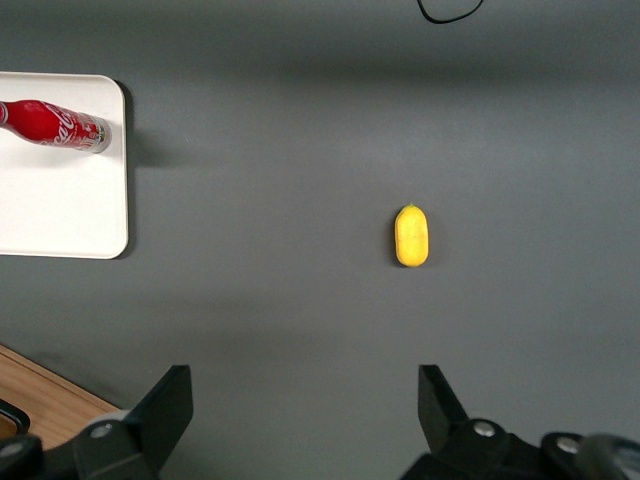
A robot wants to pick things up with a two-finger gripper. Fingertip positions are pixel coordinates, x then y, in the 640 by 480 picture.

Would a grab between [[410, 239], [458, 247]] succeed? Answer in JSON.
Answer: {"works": false, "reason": "finger_hits_object"}

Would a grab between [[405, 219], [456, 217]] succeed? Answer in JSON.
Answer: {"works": false, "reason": "finger_hits_object"}

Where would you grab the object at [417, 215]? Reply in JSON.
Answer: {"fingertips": [[386, 236], [431, 233]]}

